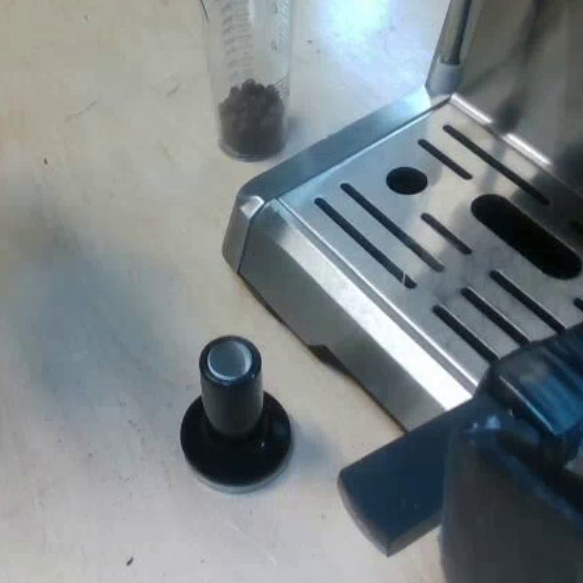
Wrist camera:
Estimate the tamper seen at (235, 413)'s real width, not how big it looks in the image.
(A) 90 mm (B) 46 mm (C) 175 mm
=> B
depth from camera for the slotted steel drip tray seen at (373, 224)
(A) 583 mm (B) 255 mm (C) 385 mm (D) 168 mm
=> C
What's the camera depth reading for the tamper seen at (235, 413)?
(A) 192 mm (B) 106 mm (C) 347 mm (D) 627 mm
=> C
